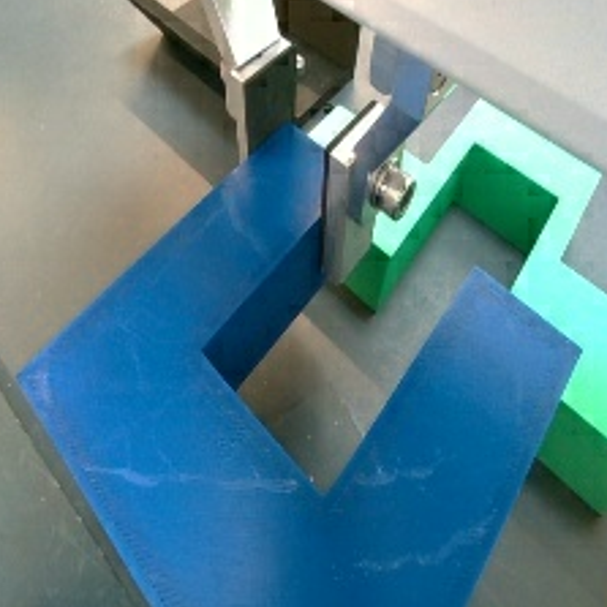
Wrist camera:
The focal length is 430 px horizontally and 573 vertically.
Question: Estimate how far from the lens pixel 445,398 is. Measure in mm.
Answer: 108 millimeters

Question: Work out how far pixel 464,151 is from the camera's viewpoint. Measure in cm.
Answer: 20.0 centimeters

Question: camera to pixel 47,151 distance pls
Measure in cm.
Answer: 22.9 centimeters

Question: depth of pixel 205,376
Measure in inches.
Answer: 4.2 inches

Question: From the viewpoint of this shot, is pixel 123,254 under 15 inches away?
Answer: yes

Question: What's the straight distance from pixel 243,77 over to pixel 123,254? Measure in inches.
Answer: 4.0 inches

